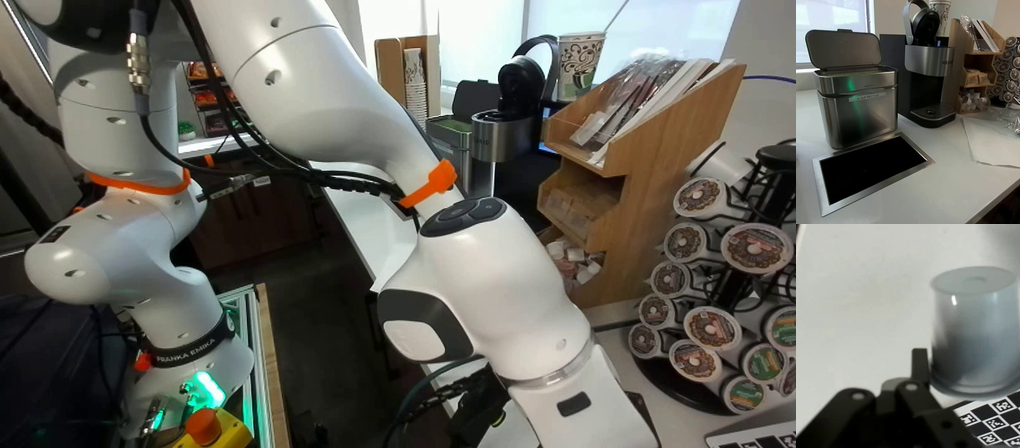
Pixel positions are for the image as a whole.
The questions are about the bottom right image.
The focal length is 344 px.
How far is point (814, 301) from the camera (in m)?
0.21
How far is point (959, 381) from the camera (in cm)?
15.0
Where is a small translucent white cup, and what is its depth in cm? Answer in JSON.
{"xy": [977, 327], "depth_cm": 13.8}
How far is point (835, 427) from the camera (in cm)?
10.0
